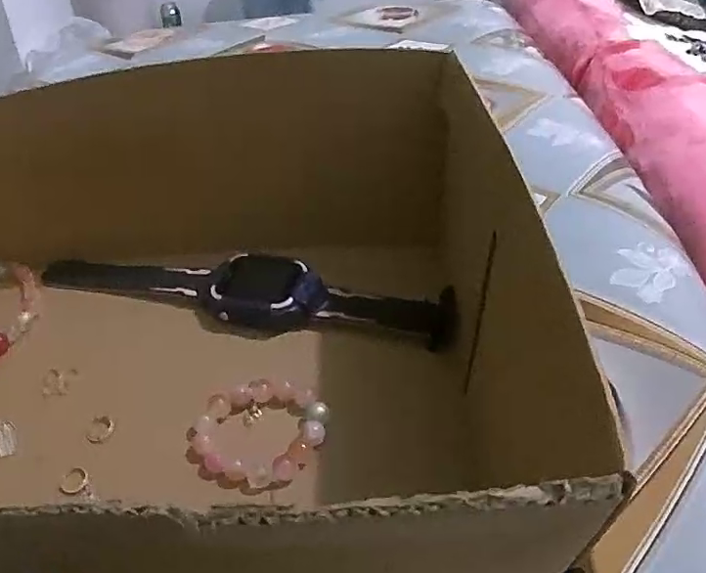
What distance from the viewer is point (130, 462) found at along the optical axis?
226mm

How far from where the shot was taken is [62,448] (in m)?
0.231

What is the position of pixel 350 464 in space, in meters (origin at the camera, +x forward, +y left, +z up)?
(0.226, 0.001, -0.069)

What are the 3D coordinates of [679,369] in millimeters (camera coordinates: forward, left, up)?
(244, -149, -30)

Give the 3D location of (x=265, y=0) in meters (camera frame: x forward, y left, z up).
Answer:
(2.070, 0.294, 1.091)

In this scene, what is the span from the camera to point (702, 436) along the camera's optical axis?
0.708ft

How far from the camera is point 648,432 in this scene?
224 mm

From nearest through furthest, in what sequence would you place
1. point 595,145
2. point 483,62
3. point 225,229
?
point 225,229, point 595,145, point 483,62

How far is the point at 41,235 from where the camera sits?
313 millimetres

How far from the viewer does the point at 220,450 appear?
23.0 centimetres

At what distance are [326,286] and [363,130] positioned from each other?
0.256 ft

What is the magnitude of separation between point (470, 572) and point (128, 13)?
2313 mm

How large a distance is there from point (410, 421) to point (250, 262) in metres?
0.115

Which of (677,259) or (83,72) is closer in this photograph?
(677,259)

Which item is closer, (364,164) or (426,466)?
(426,466)

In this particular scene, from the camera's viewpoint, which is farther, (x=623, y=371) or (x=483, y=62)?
(x=483, y=62)

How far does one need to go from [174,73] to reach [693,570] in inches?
11.78

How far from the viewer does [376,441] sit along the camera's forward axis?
0.234m

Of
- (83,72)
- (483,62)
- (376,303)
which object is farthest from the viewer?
(83,72)

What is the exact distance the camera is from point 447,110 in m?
0.272

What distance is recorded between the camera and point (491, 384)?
0.201 m

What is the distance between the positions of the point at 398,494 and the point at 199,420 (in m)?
0.086

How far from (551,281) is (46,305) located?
0.874 feet
